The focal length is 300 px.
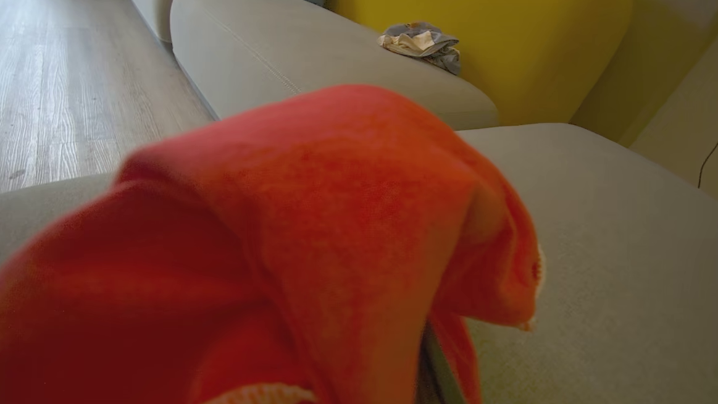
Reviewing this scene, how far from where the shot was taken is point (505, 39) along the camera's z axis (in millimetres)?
716

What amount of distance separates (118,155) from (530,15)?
1039mm

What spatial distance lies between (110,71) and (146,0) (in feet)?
1.28

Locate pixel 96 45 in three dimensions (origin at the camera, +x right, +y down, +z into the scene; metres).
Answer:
(-1.113, -0.663, 1.261)

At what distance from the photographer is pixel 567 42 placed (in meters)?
0.64

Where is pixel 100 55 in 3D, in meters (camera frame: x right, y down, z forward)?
(-1.026, -0.584, 1.188)

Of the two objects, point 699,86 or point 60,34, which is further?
point 60,34

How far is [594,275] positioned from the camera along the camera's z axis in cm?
24.8

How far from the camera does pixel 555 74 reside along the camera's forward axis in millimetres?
674

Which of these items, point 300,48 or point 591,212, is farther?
point 300,48

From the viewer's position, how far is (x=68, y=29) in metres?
1.33

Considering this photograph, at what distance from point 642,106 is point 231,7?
1.08 metres

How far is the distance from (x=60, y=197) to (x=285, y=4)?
93.9 cm

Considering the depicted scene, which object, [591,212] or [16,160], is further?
[16,160]

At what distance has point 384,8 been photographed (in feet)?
3.18

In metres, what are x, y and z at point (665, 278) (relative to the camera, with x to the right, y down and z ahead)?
(0.278, 0.070, 0.267)

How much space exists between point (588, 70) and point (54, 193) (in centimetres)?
92.6

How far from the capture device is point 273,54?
0.59 m

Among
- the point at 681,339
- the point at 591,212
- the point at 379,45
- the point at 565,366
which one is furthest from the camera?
the point at 379,45

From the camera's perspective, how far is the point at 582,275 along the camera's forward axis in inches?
9.64

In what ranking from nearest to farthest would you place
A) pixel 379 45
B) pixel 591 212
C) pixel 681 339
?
pixel 681 339
pixel 591 212
pixel 379 45

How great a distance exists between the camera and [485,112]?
2.044 feet

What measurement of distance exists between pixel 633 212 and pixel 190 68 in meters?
1.11
